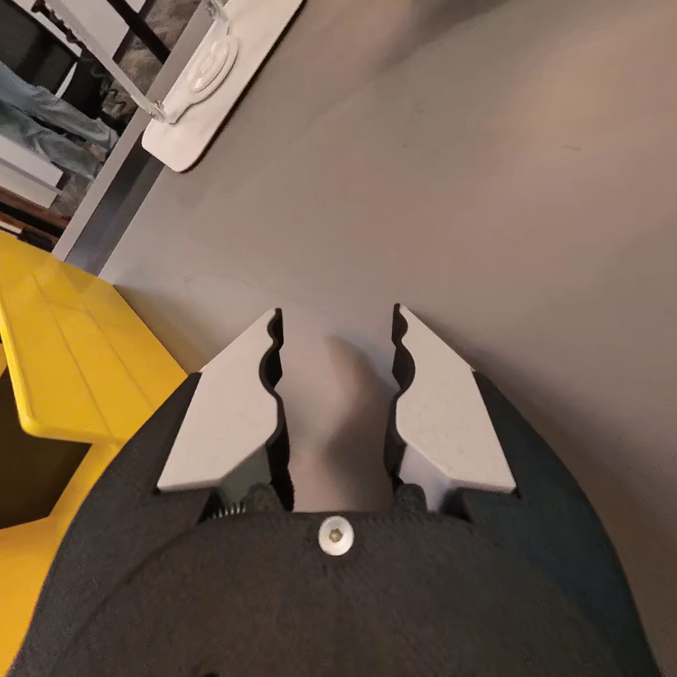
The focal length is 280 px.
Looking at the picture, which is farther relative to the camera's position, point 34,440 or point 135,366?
point 34,440

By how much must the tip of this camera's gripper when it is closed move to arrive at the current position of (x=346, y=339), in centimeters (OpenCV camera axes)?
(0.4, 1.6, 1.2)

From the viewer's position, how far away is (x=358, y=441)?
146mm

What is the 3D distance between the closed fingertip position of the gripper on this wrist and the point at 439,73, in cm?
16.9

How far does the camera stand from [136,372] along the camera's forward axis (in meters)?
0.169

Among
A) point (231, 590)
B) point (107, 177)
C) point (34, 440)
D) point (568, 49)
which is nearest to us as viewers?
point (231, 590)

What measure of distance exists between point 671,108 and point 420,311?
13.1 cm

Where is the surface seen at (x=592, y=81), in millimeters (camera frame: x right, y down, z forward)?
(123, -124, 137)

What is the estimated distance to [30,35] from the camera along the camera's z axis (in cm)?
169.4

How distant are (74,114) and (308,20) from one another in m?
2.143

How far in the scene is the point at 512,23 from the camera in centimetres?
16.5

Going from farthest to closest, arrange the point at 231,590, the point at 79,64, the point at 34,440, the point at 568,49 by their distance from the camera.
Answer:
1. the point at 79,64
2. the point at 34,440
3. the point at 568,49
4. the point at 231,590

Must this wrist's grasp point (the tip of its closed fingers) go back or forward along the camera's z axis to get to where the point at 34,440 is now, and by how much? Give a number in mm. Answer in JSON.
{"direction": "forward", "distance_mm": 62}

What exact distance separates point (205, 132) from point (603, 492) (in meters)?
0.404

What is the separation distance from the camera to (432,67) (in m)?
0.185

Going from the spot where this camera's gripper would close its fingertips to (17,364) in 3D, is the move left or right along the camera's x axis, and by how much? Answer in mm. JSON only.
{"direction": "left", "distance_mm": 123}

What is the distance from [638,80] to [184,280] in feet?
1.007

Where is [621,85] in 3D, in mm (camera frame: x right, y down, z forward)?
(130, -117, 131)

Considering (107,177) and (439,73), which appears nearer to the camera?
(439,73)

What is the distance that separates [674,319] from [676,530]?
0.071 metres

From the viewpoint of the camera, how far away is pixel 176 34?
2.488 metres

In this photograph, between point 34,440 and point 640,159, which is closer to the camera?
point 640,159

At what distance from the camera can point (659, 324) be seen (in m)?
0.105

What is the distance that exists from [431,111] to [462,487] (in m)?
0.210

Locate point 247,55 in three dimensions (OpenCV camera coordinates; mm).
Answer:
(-94, -294, 294)

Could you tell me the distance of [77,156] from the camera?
176.0cm

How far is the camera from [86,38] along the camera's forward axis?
0.243m
